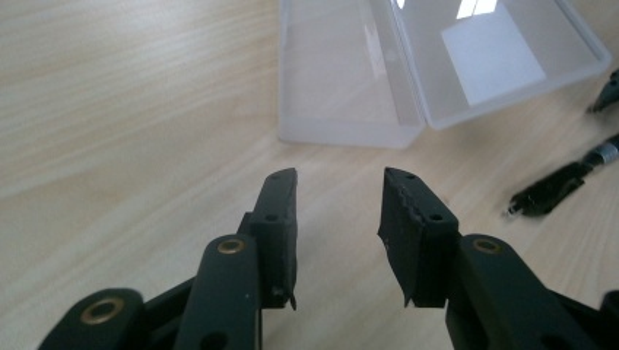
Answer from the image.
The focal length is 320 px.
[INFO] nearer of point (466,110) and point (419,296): point (419,296)
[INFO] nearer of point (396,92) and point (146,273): point (146,273)
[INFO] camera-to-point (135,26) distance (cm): 18
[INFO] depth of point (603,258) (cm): 16
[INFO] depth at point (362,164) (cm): 16
